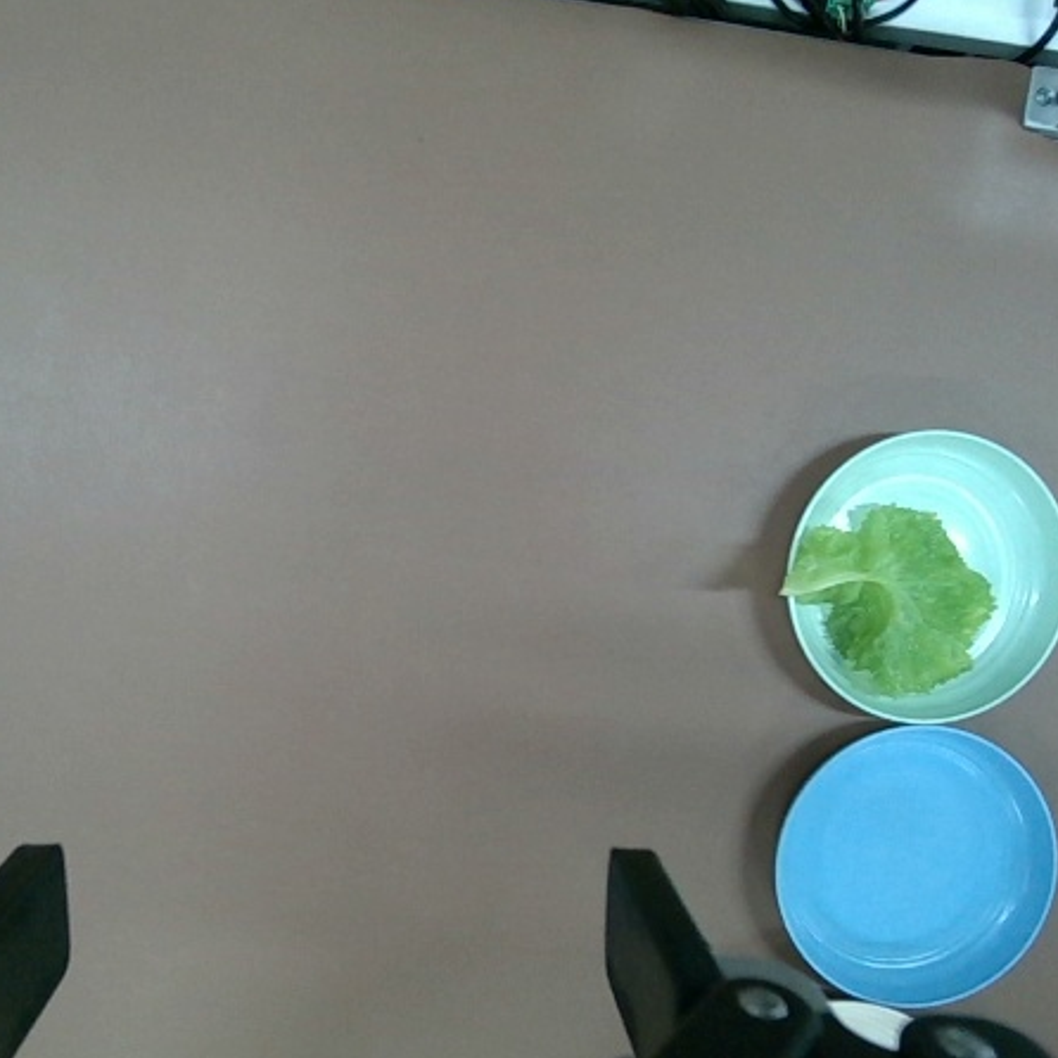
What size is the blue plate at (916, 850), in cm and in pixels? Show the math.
True size ≈ 19.9 cm
Edges: (776, 867), (1056, 867)
Apparent size = 1056 - 776 = 280 px
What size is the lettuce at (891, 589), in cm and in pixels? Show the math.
True size ≈ 13.5 cm
Edges: (834, 527), (966, 670)
Apparent size = sqrt((966 - 834)^2 + (670 - 527)^2) = 195 px
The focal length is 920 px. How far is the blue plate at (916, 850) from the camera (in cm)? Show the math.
Distance from the camera = focal length * true size / apparent size = 920 * 19.9 / 280 = 65.4 cm
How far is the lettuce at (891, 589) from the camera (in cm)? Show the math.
Distance from the camera = focal length * true size / apparent size = 920 * 13.5 / 195 = 63.7 cm
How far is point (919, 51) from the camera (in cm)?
62.3
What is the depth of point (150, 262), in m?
0.610
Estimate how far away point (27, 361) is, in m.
0.610
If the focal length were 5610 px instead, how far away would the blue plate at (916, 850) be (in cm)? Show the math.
Distance from the camera = focal length * true size / apparent size = 5610 * 19.9 / 280 = 398.7 cm
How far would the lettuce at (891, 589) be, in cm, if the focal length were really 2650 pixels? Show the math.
Distance from the camera = focal length * true size / apparent size = 2650 * 13.5 / 195 = 183.5 cm
